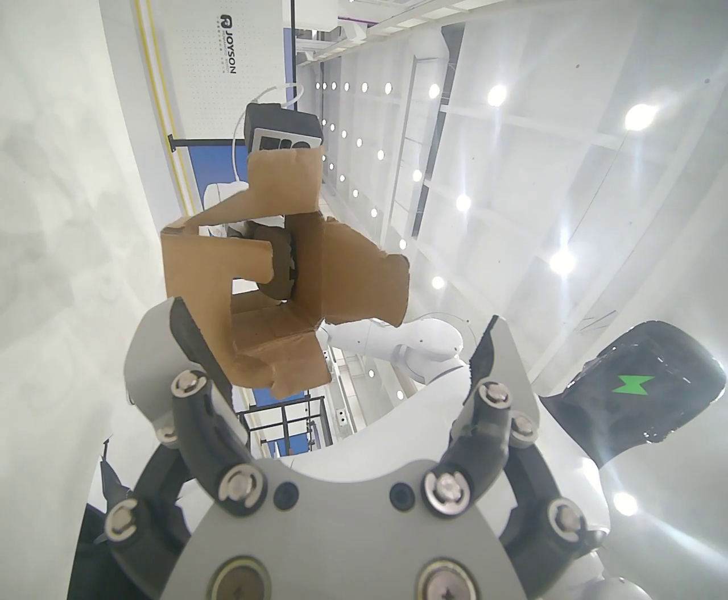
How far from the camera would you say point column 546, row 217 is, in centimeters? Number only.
389

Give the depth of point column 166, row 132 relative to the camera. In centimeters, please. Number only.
223

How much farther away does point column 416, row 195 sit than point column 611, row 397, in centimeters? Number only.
532

